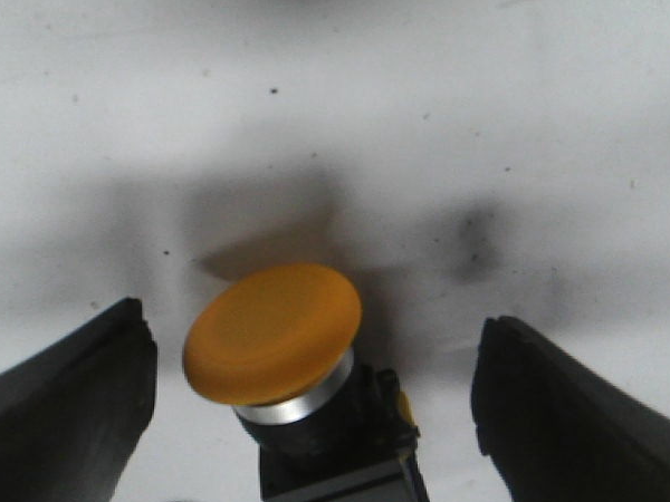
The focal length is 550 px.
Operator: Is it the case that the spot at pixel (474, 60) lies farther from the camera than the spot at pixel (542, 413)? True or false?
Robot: true
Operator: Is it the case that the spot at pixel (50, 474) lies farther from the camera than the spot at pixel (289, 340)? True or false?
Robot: false
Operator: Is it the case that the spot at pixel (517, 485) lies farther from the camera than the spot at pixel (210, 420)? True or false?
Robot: false
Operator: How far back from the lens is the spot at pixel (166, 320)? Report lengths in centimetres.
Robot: The spot at pixel (166, 320) has a depth from the camera of 13.4cm.
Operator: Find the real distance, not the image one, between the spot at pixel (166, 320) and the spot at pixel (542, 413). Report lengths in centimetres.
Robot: Measured point to point, the spot at pixel (166, 320) and the spot at pixel (542, 413) are 8.7cm apart.
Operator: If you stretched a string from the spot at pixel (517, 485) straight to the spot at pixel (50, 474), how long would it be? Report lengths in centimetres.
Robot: The straight-line distance between the spot at pixel (517, 485) and the spot at pixel (50, 474) is 7.7cm.
